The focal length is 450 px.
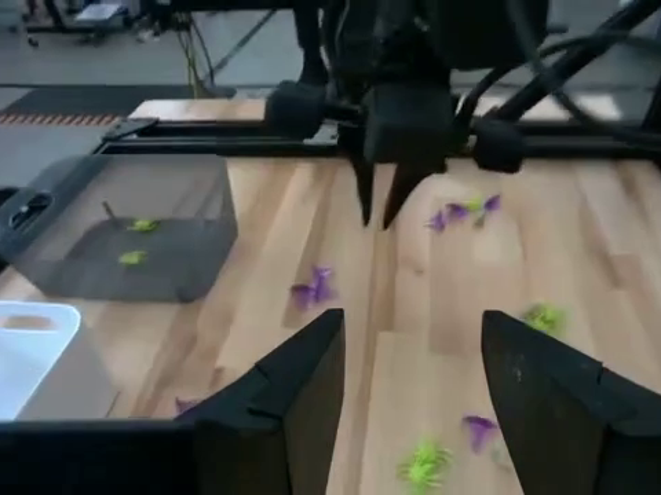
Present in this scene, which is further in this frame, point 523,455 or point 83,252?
point 83,252

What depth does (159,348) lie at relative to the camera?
0.400 m

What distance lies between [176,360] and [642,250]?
1.463ft

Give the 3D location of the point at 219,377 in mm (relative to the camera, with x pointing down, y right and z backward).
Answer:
(105, -88, -370)

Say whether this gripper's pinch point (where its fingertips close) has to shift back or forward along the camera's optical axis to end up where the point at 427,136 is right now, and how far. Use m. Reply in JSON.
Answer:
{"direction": "forward", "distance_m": 0.149}

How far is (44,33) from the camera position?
4.177 meters

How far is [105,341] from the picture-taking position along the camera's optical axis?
41.3 cm

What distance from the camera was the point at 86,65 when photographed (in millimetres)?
3519

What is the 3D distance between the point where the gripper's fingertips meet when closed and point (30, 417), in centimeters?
27.7

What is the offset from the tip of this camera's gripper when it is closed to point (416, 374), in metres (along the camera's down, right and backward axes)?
(0.081, 0.047, -0.239)

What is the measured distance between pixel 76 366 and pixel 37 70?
4.030 metres

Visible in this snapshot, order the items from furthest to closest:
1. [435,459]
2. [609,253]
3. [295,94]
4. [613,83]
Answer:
1. [613,83]
2. [609,253]
3. [295,94]
4. [435,459]

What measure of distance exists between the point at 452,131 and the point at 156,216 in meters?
0.394

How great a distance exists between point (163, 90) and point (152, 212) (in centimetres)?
283.0

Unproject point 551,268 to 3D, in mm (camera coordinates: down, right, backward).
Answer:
(20, 212, -409)

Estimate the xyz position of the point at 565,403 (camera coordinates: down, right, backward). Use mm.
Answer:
(24, 36, -65)

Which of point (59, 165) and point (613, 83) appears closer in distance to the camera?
point (59, 165)

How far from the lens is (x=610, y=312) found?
0.363 m

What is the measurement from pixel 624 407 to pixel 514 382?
2.6 centimetres

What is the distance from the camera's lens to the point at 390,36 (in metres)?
0.269

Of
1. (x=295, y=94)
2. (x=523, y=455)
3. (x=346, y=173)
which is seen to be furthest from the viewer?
(x=346, y=173)

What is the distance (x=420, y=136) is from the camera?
0.257 meters

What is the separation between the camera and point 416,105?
263 millimetres

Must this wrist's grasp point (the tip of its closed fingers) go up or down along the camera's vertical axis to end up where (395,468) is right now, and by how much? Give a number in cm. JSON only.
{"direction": "down", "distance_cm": 12.9}

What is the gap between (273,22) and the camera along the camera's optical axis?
3.774m

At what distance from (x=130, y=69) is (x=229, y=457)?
385.2 centimetres
